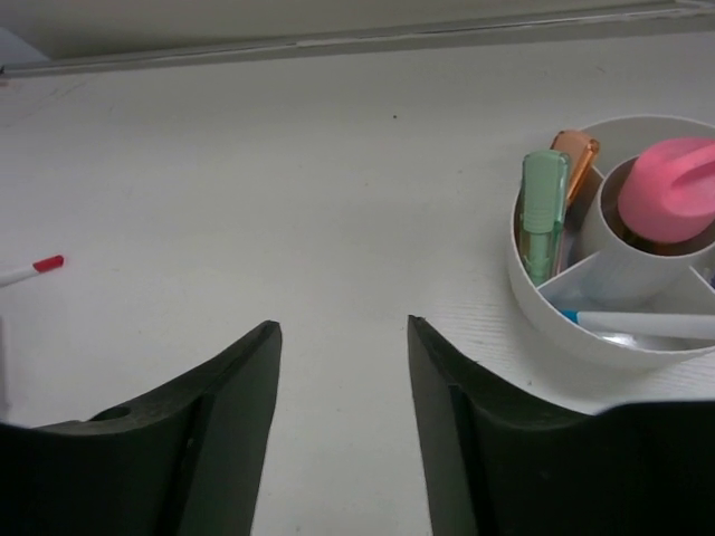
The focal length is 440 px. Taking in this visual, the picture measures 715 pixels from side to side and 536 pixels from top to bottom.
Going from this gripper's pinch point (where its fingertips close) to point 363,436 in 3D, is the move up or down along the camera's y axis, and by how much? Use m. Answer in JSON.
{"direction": "down", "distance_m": 0.108}

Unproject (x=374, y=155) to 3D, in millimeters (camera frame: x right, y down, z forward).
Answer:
(15, -111, 426)

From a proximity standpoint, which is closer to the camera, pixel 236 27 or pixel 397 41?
pixel 397 41

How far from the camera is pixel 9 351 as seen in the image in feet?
1.517

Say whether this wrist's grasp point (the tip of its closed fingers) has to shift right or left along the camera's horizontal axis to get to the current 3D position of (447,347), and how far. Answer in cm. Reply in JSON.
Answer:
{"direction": "right", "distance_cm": 2.8}

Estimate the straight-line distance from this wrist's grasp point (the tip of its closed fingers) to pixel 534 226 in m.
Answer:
0.167

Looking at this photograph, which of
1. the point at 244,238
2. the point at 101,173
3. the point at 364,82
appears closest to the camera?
the point at 244,238

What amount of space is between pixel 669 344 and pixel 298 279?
0.918ft

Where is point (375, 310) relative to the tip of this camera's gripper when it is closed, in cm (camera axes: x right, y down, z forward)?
(1.9, 1.4, 22.2)

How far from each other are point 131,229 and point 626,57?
0.517 metres

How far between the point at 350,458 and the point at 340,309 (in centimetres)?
11.9

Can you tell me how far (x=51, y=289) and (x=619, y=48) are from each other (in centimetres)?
62.0

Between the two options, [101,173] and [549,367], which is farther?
[101,173]

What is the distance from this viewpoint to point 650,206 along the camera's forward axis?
0.199m

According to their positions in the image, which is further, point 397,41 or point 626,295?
point 397,41

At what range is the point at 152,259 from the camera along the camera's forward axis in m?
0.454

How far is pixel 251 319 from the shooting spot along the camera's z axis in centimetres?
39.9

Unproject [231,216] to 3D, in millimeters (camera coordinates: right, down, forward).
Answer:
(-129, -56, 446)

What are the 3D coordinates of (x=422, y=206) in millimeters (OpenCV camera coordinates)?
(56, -58, 394)

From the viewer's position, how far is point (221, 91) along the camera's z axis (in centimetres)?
51.5

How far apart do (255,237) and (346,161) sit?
0.381 ft

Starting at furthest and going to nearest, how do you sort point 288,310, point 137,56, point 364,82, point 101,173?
point 137,56 → point 101,173 → point 364,82 → point 288,310

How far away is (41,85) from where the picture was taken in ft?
2.030

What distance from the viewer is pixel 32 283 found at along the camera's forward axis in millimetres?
488

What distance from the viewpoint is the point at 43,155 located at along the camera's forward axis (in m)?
0.562

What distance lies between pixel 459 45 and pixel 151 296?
15.83 inches

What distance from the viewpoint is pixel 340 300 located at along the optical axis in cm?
38.3
